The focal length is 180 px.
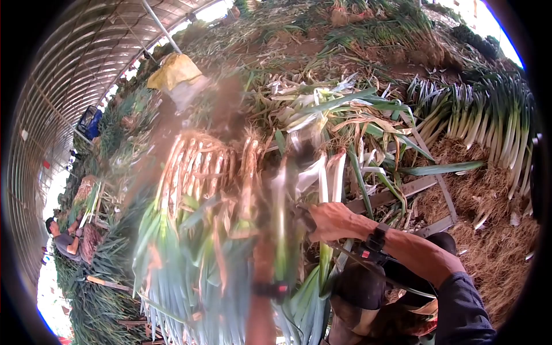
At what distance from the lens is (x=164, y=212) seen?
518mm

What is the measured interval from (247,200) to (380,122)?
0.539 meters

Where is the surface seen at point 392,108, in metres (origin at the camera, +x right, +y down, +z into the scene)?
(0.477, -0.292, 0.568)

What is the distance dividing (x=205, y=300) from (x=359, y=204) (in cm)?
58.3

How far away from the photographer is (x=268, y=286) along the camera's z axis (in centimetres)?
35.7

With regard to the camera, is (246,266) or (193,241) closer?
(246,266)

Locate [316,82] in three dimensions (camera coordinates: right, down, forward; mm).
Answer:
(266, -639, 1022)

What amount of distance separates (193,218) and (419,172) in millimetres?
819

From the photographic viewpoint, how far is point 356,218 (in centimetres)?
33.1

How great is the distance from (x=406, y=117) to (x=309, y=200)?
1.888 ft

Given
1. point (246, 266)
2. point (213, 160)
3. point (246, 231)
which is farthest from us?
point (213, 160)

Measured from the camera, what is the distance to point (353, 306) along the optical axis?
283 mm

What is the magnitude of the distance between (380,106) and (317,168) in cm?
41.6

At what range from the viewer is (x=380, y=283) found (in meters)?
0.286

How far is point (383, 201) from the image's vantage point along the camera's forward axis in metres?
0.495

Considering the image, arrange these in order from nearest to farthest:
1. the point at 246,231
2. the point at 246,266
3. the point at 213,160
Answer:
1. the point at 246,266
2. the point at 246,231
3. the point at 213,160

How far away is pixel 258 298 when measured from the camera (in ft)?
1.084

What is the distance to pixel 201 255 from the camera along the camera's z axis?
47.9 centimetres

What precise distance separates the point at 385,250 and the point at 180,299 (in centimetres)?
60.1

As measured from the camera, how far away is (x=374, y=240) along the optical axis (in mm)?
285

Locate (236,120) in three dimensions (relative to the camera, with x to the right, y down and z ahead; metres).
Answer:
(-0.283, -0.419, 1.193)
